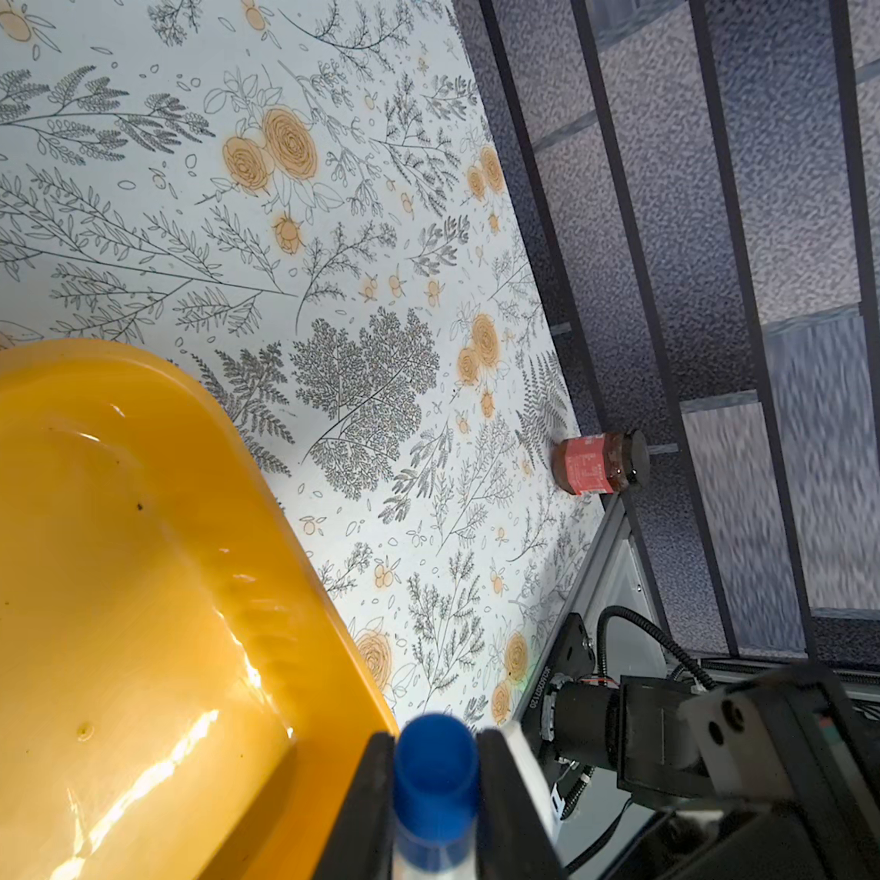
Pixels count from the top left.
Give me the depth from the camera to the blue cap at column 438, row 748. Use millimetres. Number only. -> 83
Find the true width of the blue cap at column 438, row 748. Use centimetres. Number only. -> 1.3
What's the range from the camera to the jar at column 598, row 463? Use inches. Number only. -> 19.9
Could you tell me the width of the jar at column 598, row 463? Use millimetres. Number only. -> 53
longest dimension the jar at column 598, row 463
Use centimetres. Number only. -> 9.2
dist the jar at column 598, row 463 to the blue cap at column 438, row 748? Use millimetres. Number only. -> 456
